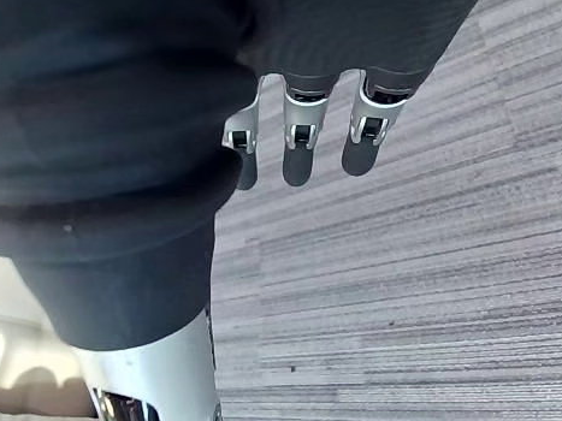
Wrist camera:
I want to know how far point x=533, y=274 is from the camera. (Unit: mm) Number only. 526
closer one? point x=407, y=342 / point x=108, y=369 point x=108, y=369
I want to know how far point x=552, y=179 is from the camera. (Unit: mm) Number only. 570
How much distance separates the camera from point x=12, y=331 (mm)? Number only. 625
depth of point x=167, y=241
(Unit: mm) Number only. 59
